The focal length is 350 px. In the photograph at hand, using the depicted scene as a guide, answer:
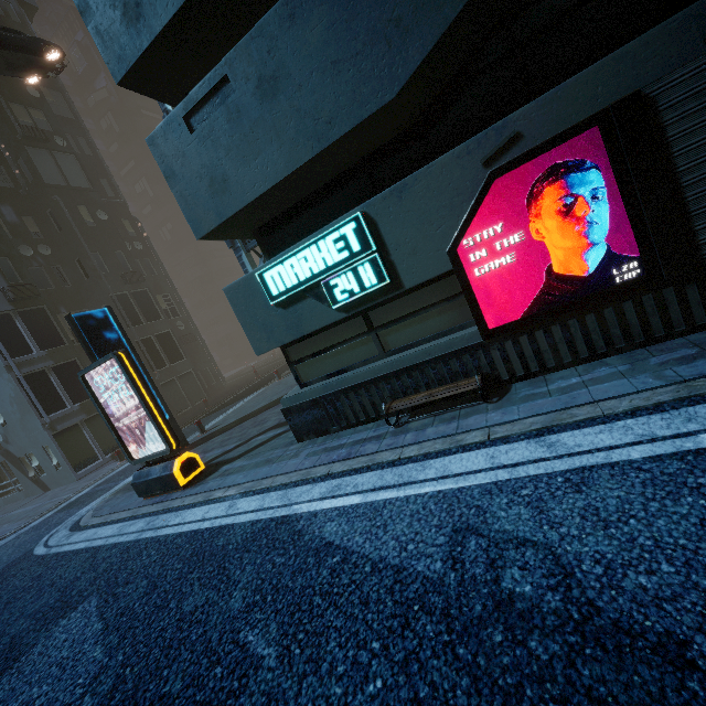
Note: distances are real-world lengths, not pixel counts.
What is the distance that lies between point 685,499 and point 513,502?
3.94 ft

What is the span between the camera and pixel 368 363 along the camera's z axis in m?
6.63

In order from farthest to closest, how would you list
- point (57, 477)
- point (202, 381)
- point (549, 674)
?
point (202, 381) > point (57, 477) > point (549, 674)

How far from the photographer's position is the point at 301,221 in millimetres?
7375

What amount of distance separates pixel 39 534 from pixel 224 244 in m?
51.4

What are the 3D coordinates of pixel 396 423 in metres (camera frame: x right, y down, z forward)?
(0.74, 1.19, 6.02)

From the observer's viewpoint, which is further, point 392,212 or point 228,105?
point 228,105

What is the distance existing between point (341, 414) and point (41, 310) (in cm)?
1929

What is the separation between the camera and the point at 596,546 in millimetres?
2508

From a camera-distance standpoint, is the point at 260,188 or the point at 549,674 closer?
the point at 549,674

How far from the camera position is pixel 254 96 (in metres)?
5.59

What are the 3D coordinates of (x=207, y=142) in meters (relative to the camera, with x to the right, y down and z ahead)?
(-2.51, -3.64, 6.11)

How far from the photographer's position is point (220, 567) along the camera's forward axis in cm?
440

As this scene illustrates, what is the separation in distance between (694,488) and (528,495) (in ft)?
3.77

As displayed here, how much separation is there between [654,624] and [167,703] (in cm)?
357

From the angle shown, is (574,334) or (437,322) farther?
(437,322)

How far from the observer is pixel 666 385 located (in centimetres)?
380

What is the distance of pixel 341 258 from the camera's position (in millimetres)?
5781

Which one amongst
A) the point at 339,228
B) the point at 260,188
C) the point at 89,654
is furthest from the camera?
the point at 260,188

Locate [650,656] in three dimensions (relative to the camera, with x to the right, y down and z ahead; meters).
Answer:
(1.54, 1.57, 1.83)

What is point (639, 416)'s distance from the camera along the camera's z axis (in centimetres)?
363

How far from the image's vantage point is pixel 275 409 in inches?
462

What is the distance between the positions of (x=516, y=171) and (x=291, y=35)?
3.80m
